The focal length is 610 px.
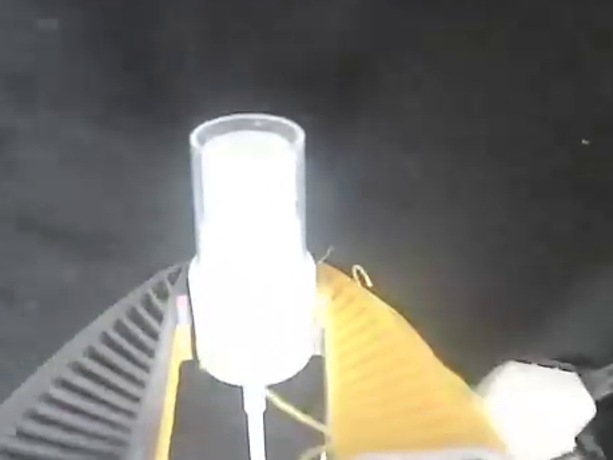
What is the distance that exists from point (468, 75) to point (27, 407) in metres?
0.107

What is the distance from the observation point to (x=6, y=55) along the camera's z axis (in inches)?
4.11

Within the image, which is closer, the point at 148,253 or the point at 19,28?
the point at 19,28

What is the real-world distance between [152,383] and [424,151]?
0.281 ft

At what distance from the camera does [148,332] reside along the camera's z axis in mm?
106

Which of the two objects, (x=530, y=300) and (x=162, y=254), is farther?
(x=530, y=300)

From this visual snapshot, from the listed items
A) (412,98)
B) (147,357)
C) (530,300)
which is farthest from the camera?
(530,300)

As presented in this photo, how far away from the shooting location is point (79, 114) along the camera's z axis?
11.7 centimetres

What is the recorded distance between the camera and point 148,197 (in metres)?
0.136

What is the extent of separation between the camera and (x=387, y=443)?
0.085 meters

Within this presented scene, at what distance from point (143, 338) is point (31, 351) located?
0.259 feet

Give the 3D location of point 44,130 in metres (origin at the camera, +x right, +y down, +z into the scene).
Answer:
(-0.052, -0.020, 0.117)

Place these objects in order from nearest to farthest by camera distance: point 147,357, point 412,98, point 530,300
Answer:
point 147,357 → point 412,98 → point 530,300

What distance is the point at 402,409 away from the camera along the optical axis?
9.1 centimetres

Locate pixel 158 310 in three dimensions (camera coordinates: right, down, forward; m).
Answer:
(-0.027, 0.015, 0.112)

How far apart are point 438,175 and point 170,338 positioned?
0.082m

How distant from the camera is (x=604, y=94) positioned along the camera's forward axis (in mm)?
149

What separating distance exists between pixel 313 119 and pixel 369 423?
2.67 inches

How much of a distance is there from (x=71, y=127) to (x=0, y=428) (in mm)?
60

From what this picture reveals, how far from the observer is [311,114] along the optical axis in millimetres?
131

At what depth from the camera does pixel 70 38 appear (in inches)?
4.14

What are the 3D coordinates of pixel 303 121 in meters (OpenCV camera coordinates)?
(-0.001, -0.024, 0.132)

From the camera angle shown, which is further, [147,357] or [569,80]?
[569,80]
